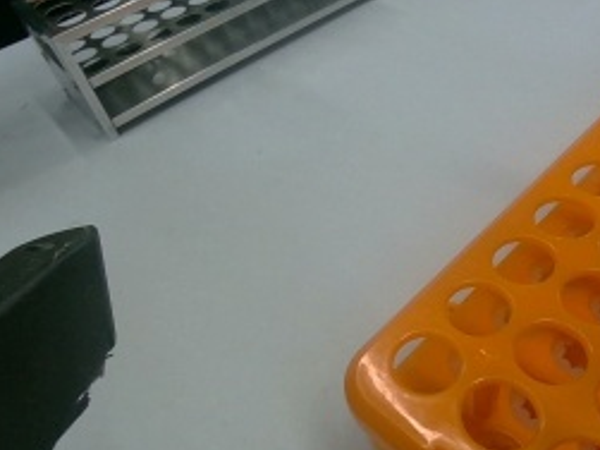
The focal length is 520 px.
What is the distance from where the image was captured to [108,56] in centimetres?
34.3

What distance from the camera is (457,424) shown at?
121mm

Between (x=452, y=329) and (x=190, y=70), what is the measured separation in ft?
0.959

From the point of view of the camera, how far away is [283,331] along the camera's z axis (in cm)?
21.4

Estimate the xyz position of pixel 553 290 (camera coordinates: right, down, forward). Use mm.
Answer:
(71, 18, 141)

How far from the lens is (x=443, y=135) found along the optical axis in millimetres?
281

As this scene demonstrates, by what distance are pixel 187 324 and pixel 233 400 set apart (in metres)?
0.047

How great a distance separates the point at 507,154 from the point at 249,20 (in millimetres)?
218

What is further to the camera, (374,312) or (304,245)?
(304,245)

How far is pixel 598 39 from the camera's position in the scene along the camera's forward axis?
1.031ft

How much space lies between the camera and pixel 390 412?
0.127 m

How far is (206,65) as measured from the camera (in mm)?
375

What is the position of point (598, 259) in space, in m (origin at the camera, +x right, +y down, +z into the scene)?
(0.086, 0.010, 0.144)

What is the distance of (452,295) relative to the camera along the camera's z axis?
150 millimetres

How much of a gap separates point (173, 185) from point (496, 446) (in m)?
0.233

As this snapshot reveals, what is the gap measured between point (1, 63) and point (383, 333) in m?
0.508

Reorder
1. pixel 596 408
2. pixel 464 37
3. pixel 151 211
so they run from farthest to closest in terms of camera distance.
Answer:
1. pixel 464 37
2. pixel 151 211
3. pixel 596 408

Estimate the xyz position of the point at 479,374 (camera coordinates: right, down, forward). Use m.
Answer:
(0.046, 0.038, 0.128)

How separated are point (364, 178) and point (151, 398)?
14.6 cm

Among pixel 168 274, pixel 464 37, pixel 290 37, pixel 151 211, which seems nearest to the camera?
pixel 168 274

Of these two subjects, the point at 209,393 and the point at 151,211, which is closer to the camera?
the point at 209,393

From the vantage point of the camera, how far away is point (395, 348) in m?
0.139

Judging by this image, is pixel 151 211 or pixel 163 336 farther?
pixel 151 211
